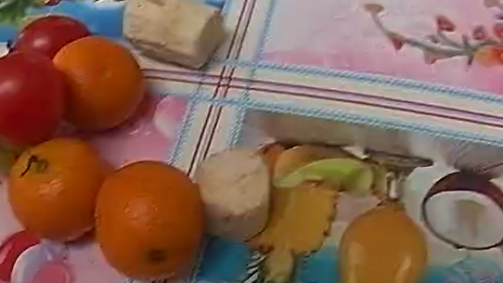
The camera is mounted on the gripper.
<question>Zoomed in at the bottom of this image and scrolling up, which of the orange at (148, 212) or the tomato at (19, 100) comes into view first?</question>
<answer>the orange</answer>
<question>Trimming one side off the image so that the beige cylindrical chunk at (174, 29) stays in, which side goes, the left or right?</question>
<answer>right</answer>
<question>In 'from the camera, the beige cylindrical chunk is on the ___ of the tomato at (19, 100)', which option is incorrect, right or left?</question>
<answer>left</answer>
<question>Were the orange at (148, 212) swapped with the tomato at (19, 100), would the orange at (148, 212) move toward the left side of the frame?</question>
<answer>yes</answer>
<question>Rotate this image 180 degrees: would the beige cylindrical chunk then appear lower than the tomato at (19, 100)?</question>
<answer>yes</answer>
